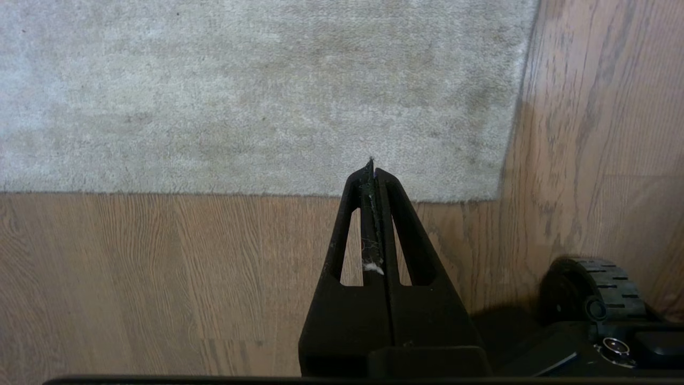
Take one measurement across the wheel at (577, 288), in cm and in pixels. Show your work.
Actual size ~ 13.3 cm
Endpoints: (539, 289), (636, 288)
Size in the image = sqrt((636 - 539)**2 + (289 - 288)**2) = 97 px
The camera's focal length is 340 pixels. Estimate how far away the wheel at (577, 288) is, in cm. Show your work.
Depth = focal length * actual size / size in the image = 340 * 13.3 / 97 = 46.6 cm
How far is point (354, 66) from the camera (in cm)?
44.5
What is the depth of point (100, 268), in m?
0.600
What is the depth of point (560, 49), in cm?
43.9
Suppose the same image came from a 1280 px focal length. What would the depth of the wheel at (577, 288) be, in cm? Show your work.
Depth = focal length * actual size / size in the image = 1280 * 13.3 / 97 = 175.5 cm
